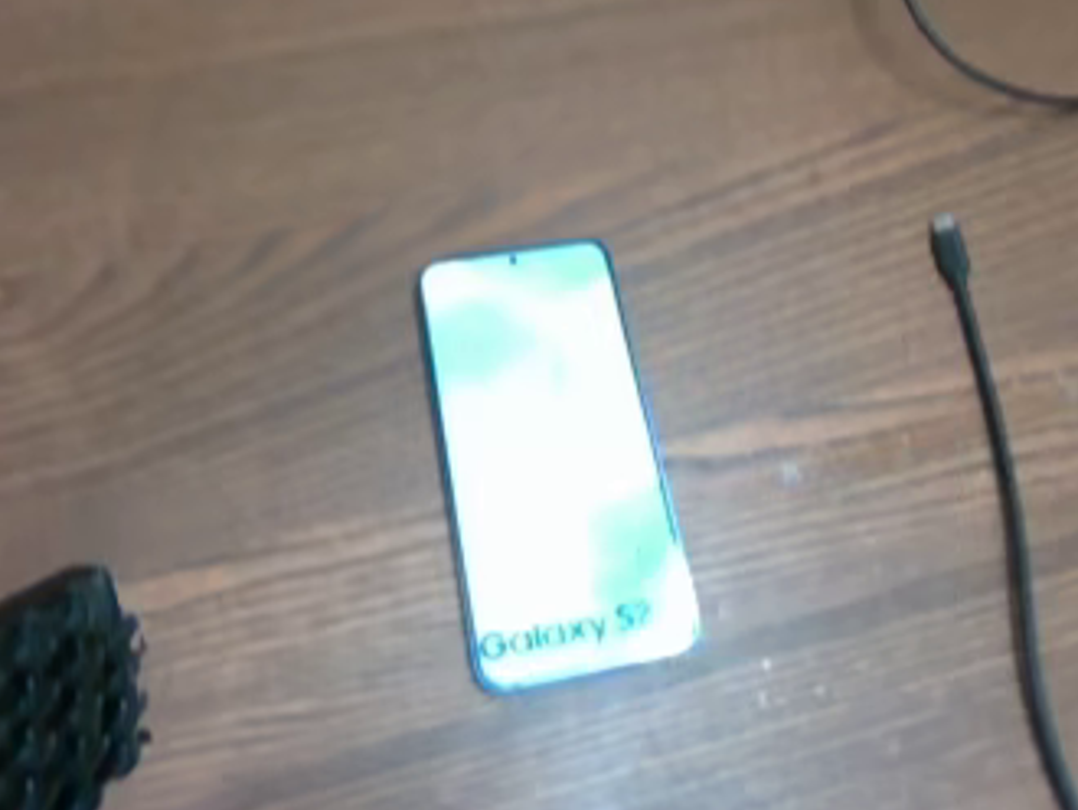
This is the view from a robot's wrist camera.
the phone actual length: 0.155 m
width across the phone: 0.075 m
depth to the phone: 0.355 m
